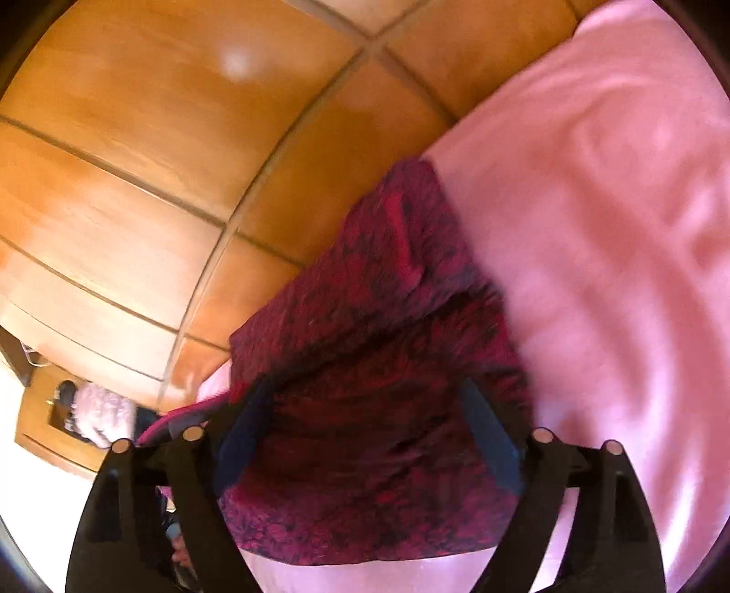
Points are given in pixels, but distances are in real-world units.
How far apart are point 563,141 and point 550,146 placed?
0.012 metres

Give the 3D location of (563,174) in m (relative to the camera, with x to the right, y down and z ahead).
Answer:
(0.142, -0.092, 0.146)

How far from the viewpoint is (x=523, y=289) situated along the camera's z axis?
152mm

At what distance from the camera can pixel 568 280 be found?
12.9cm

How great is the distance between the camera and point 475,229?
7.76 inches

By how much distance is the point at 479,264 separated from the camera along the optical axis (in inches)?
7.21

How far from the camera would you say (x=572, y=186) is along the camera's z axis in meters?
0.138

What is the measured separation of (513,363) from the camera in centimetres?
14.2

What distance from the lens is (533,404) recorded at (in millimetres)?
129

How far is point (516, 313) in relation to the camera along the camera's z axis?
151 mm

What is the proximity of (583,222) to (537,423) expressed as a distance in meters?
0.122

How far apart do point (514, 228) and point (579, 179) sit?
0.063 metres

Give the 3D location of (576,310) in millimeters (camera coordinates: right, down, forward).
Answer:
(118, 3, 122)

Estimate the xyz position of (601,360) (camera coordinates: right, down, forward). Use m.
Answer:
(0.124, 0.028, 0.106)

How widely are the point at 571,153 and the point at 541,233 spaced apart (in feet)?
0.258

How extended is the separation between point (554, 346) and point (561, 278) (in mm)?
40

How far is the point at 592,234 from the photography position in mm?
122
